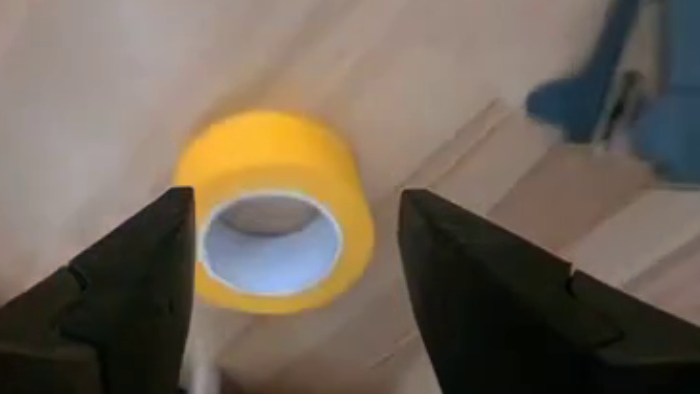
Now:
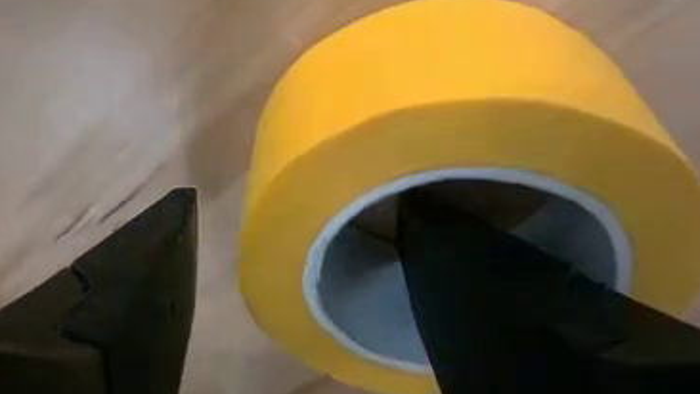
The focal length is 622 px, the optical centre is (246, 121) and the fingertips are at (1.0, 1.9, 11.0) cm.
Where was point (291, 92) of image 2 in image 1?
[192, 156]
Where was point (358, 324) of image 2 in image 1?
[234, 273]
